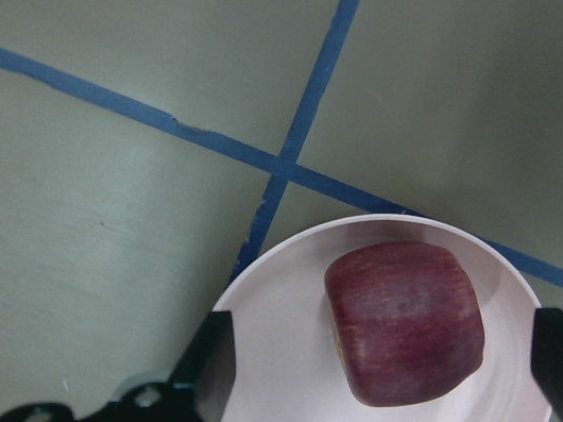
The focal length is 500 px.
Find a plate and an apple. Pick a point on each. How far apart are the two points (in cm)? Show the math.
Plate: at (272, 376), depth ≈ 27.9 cm
Apple: at (405, 321), depth ≈ 20.7 cm
Difference in the image plane ≈ 8.2 cm
Depth difference = 27.9 - 20.7 = 7.2 cm
Straight-line distance = sqrt(difference in the image plane^2 + depth difference^2) = sqrt(8.2^2 + 7.2^2) = 10.9 cm
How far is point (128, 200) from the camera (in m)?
0.26
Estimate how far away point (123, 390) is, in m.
0.27
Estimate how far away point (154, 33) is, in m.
0.25
